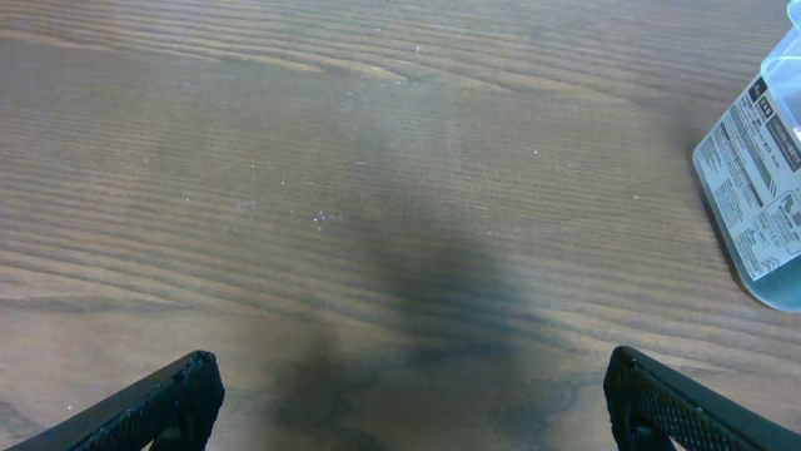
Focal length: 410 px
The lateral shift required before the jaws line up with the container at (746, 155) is 178mm to the right.
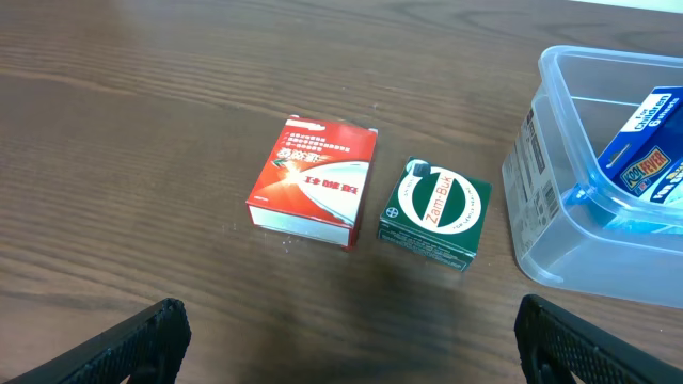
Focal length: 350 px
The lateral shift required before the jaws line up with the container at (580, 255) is 123mm to the right.
